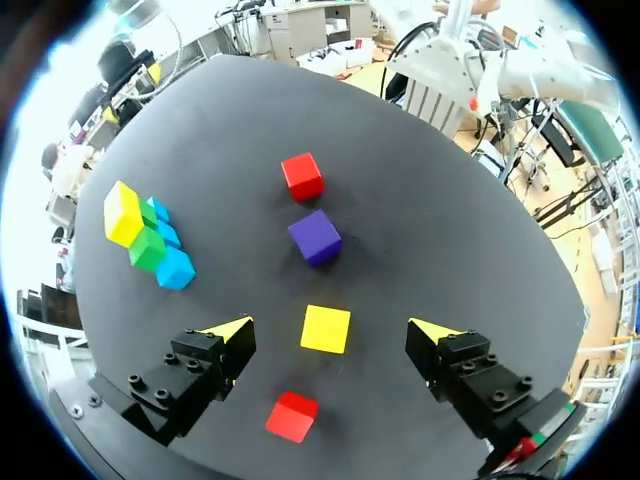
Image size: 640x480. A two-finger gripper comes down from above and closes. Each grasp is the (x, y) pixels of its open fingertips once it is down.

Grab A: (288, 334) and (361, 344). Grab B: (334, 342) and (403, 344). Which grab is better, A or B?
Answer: A

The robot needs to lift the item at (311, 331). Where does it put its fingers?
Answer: [[295, 320], [359, 332]]

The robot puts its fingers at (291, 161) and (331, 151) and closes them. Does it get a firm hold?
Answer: No

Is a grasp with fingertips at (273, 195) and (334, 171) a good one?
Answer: Yes

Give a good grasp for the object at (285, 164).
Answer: [[279, 192], [328, 174]]

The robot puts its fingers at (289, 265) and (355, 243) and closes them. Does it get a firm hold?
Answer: Yes

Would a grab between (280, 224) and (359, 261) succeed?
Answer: Yes

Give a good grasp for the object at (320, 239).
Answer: [[290, 259], [344, 227]]

